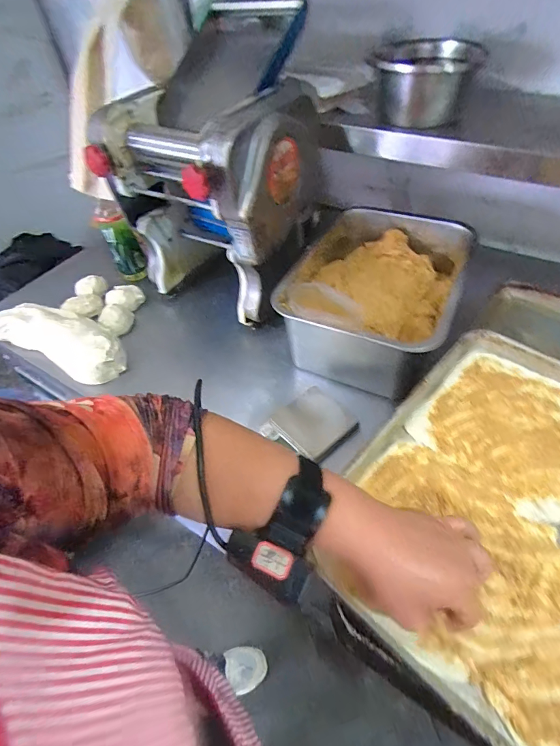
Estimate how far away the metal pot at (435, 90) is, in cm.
66.2
